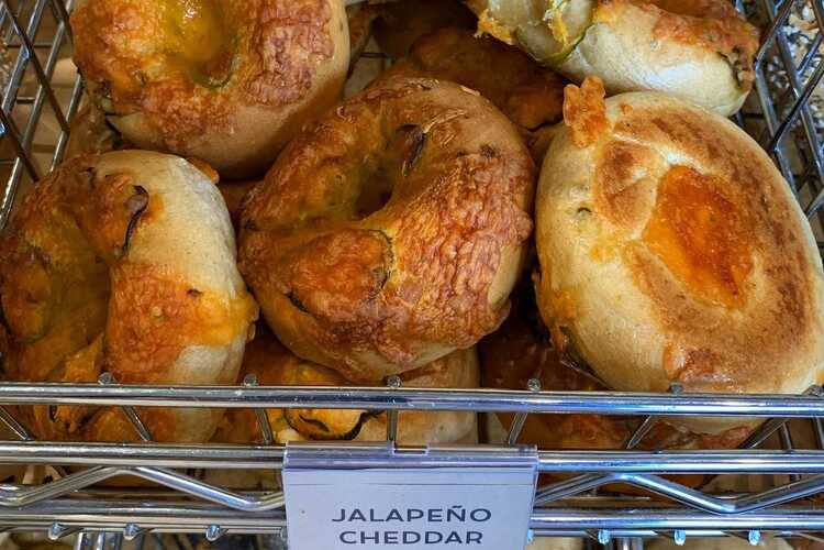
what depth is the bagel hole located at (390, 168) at 38.5 centimeters
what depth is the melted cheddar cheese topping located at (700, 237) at 35.8 centimeters
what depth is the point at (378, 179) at 38.8 centimeters
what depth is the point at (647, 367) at 33.9 centimeters
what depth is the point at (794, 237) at 37.3 centimeters
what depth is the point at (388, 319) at 34.6 centimeters
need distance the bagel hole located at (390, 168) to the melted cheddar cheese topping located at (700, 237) 10.5 centimeters
